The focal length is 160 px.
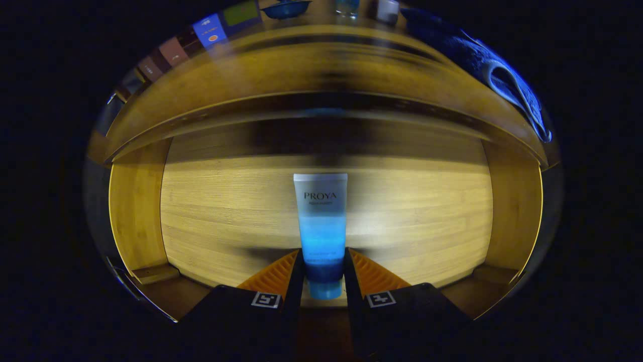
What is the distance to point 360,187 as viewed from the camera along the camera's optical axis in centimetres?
12.6

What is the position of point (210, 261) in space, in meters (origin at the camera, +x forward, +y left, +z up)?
(0.131, 0.126, -0.093)

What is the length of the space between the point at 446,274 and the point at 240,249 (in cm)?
23.4

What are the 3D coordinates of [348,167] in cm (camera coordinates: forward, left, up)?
(12.5, -1.8, 1.8)

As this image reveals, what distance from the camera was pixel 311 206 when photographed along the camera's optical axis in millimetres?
104

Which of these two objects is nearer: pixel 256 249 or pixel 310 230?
pixel 310 230

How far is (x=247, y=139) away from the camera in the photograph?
0.407 ft

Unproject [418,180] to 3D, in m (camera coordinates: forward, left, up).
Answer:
(0.125, -0.080, 0.007)

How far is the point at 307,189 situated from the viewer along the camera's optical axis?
0.335 feet

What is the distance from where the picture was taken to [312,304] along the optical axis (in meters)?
0.137

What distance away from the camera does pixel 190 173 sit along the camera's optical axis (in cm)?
12.7

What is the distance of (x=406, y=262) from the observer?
12.9cm

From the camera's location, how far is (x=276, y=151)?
0.125m

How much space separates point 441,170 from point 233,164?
0.614 ft

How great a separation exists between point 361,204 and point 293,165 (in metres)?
0.064

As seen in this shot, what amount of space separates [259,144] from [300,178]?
5.6 cm

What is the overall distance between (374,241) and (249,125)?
0.157 m

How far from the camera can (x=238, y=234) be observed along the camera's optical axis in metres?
0.129

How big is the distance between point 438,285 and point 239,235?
23.7 centimetres
